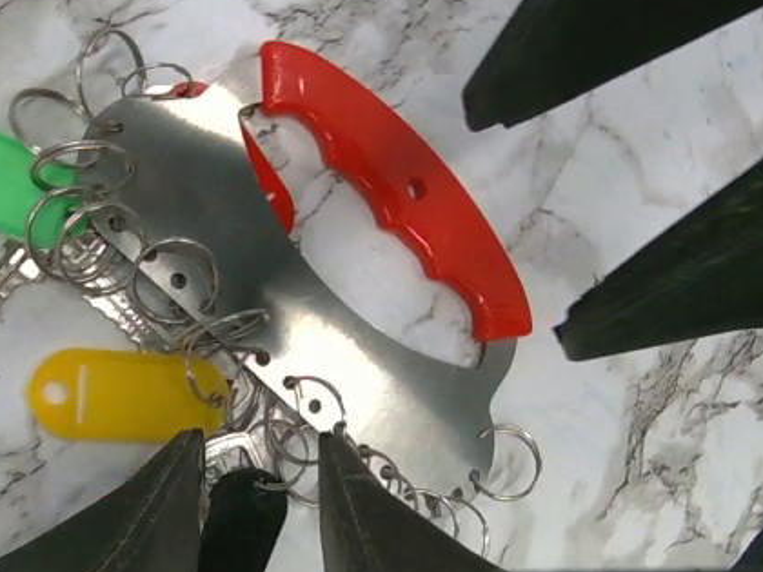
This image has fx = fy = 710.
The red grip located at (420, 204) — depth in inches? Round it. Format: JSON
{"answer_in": 8}
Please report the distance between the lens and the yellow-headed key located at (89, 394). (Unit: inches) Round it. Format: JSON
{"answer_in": 7}
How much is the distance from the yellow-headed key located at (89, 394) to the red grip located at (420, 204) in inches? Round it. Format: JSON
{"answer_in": 4}
